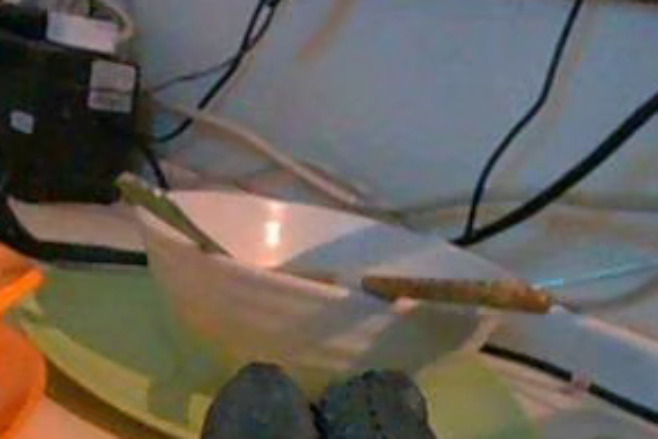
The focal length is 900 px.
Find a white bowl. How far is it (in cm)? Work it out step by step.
Position in the image: (258, 315)
Endpoints: (148, 251), (477, 345)
Size in the image = √((477 − 148)² + (345 − 251)²) = 342 px
Physical size ≈ 12.4 cm
Depth = focal length × physical size ÷ size in the image = 900 × 12.4 ÷ 342 = 32.6 cm
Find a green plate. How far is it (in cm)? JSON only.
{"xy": [102, 326], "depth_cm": 38.5}
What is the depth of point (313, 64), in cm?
56.6
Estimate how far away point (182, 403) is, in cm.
33.9
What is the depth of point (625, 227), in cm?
43.8
